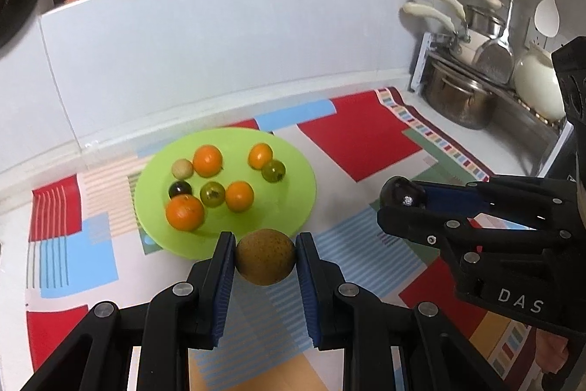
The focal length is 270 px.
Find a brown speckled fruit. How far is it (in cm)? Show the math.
Location: (264, 260)
Endpoints: (265, 228), (265, 285)
Apparent size = 285 - 228 = 57 px
Real size: about 2.4 cm
Distance = focal length * real size / apparent size = 270 * 2.4 / 57 = 11.4 cm
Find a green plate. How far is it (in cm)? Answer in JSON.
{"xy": [281, 205], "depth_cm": 30.0}
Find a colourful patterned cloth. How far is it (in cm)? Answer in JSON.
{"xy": [264, 383], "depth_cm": 16.7}
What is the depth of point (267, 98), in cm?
41.8
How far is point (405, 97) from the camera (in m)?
0.552
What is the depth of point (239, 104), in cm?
40.2
